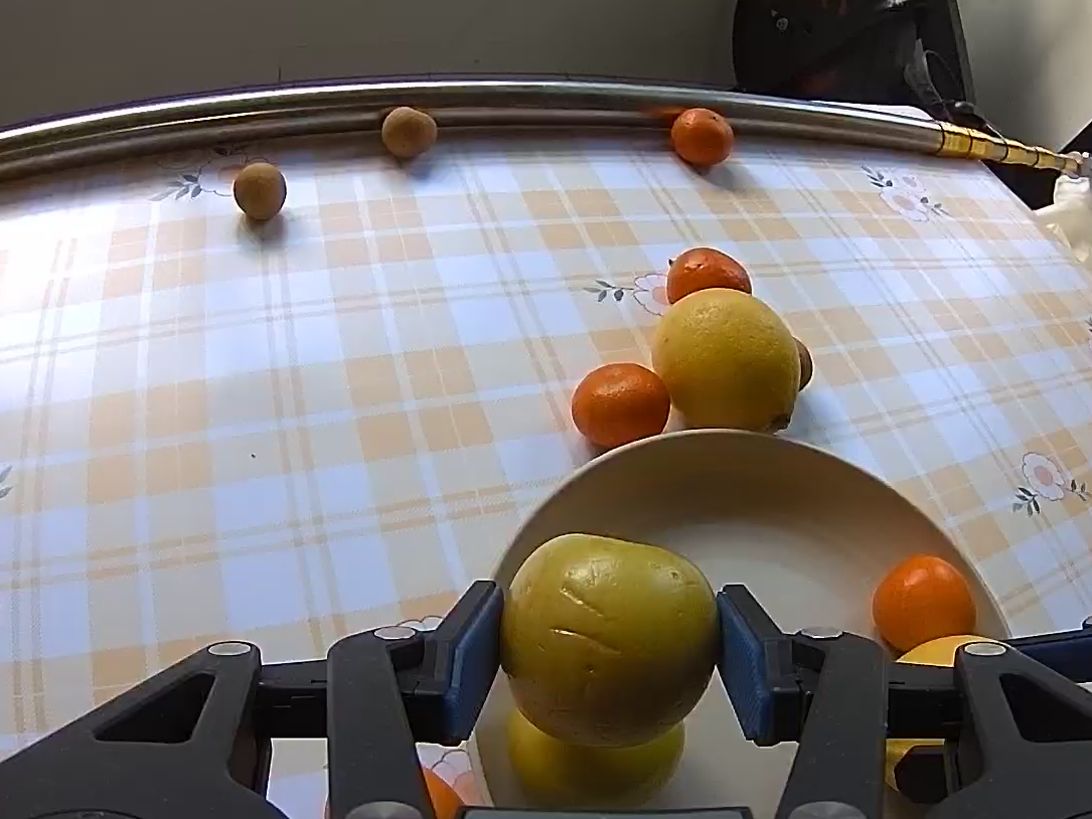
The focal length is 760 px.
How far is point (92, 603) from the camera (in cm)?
19.5
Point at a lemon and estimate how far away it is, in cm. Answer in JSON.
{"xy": [560, 774], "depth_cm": 17.0}
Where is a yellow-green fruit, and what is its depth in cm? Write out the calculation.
Location: (610, 629)
Edge pixels: (502, 623), (714, 664)
Size in pixels = sqrt((714 - 502)^2 + (664 - 623)^2) = 216 px
Actual size: about 3.9 cm
Distance from the camera = focal length * actual size / size in pixels = 760 * 3.9 / 216 = 13.7 cm
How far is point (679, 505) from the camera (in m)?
0.26
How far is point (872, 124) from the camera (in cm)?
50.8
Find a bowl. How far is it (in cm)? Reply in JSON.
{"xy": [778, 515], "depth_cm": 27.5}
